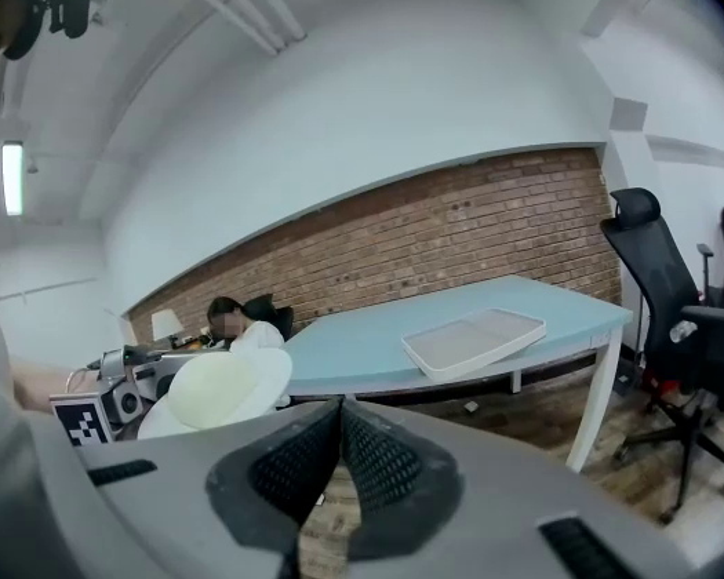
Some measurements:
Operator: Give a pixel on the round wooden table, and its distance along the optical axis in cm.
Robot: I can't spot any round wooden table.
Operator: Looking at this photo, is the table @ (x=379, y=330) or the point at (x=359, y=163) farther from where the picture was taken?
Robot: the point at (x=359, y=163)
